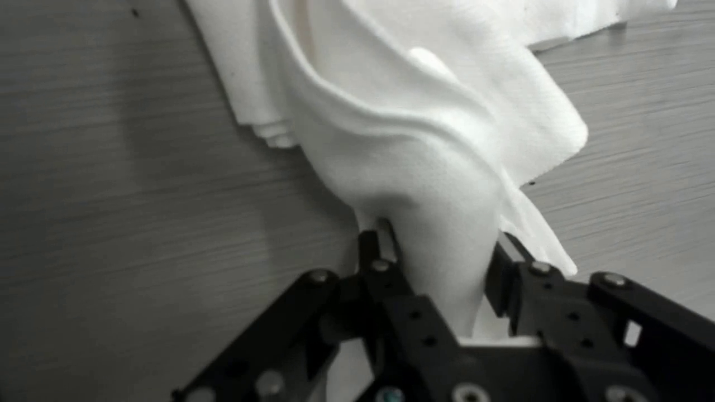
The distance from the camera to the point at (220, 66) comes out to 13.1 cm.
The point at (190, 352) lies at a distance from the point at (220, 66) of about 11.1 cm.
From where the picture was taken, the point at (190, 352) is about 16.5 cm away.
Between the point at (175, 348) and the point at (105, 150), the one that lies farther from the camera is the point at (175, 348).
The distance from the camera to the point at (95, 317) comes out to 14.9 cm.
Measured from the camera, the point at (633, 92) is 19.5 cm away.
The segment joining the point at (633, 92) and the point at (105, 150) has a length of 22.4 cm.
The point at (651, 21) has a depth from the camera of 18.6 cm.
